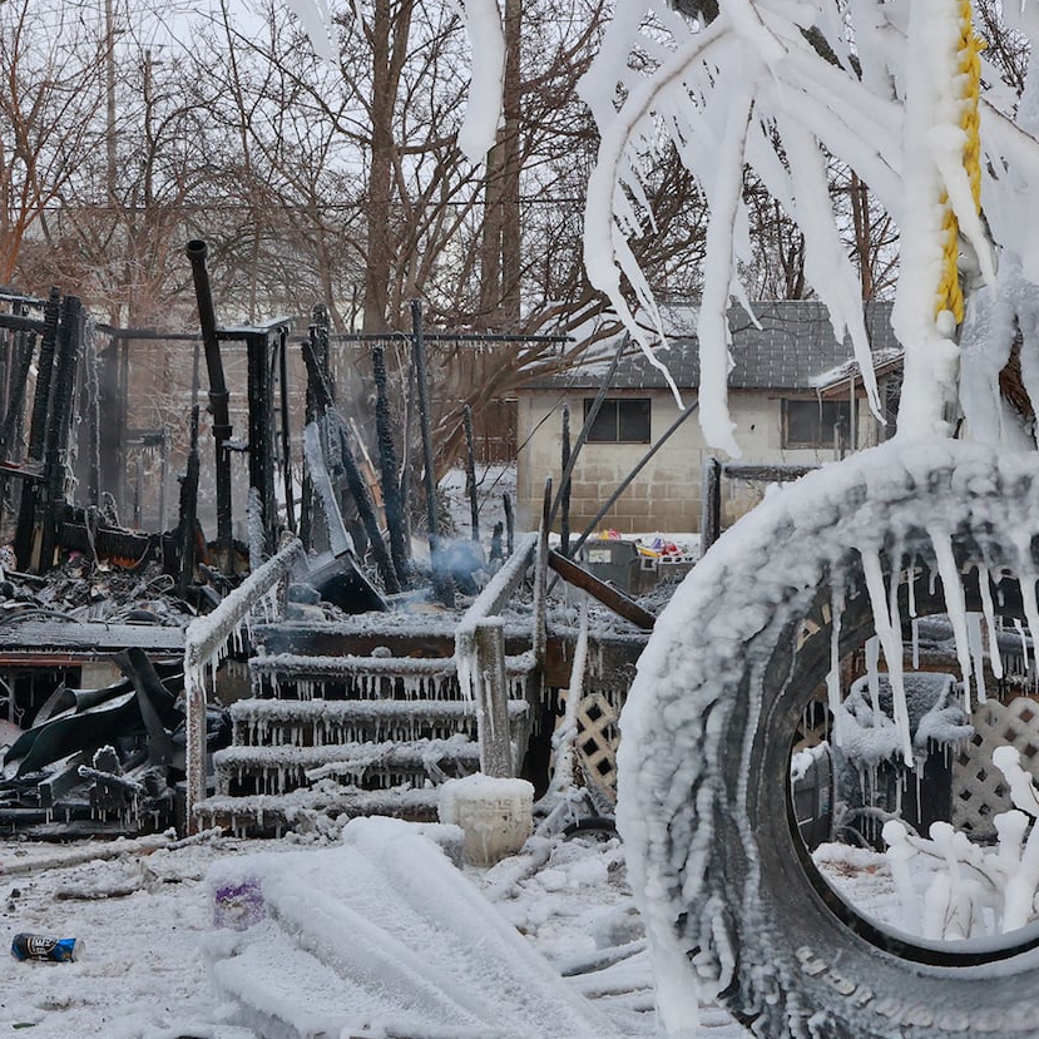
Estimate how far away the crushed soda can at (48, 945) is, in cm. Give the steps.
Endpoints: (10, 946), (75, 949)
Real size ≈ 24.2 cm
Size in pixels = √((75 − 10)² + (949 − 946)²) = 65 px
Focal length ≈ 1340 px
Distance = focal length × real size ÷ size in pixels = 1340 × 24.2 ÷ 65 = 498.9 cm
